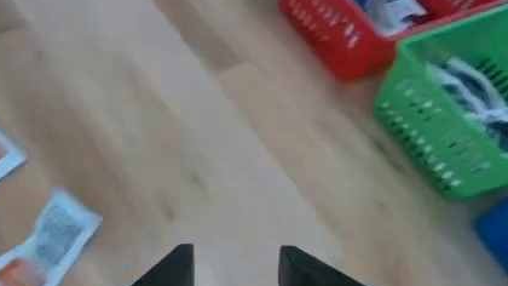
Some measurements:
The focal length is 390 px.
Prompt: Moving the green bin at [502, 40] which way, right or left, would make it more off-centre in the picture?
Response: Right.

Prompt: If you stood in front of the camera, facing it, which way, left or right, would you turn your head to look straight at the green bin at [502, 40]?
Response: Left.

